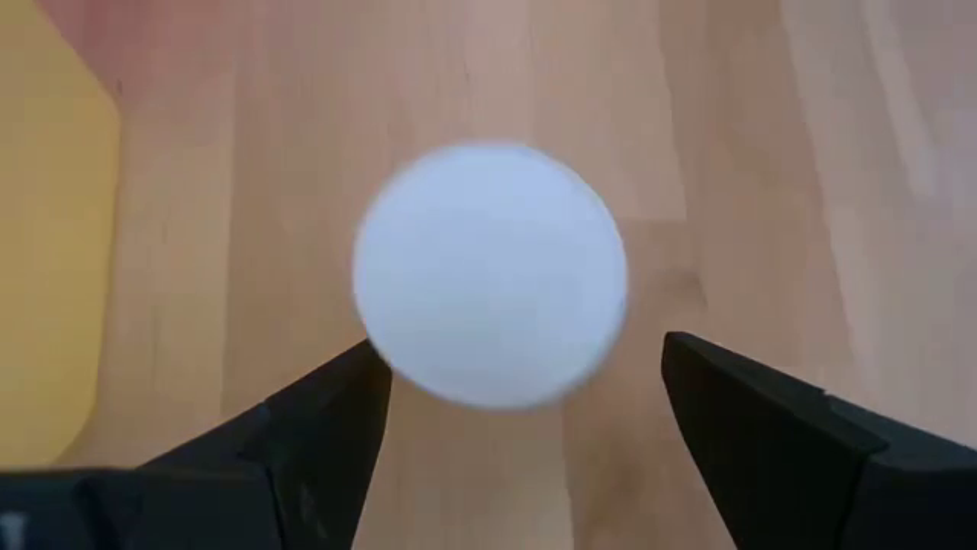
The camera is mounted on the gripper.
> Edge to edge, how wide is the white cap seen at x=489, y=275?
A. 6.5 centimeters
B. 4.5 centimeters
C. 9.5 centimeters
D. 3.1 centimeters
B. 4.5 centimeters
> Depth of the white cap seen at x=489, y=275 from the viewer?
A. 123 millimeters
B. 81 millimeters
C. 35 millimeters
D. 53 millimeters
B. 81 millimeters
